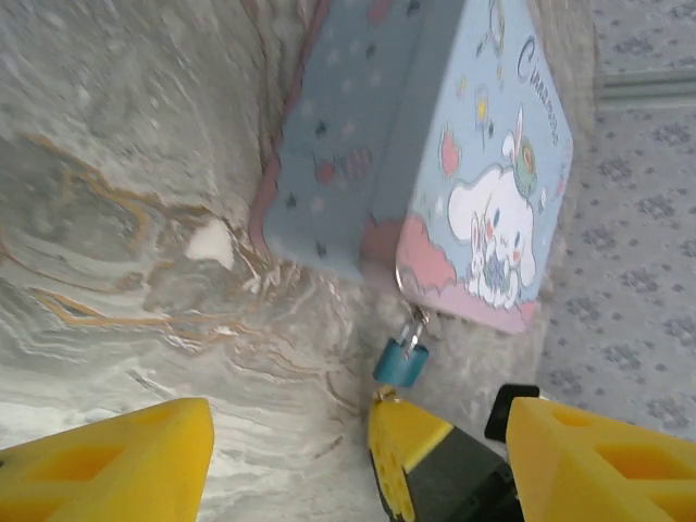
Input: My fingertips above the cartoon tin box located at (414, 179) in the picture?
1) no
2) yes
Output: 1) no
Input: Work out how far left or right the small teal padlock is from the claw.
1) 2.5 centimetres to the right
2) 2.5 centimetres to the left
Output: 1) 2.5 centimetres to the right
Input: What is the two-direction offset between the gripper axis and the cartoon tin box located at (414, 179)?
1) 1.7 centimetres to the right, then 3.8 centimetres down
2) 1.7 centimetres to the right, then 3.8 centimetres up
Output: 2) 1.7 centimetres to the right, then 3.8 centimetres up
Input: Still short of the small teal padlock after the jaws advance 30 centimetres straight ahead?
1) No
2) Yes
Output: 1) No
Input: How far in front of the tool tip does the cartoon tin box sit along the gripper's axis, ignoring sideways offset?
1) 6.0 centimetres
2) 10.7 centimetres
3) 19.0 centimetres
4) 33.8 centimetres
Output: 1) 6.0 centimetres
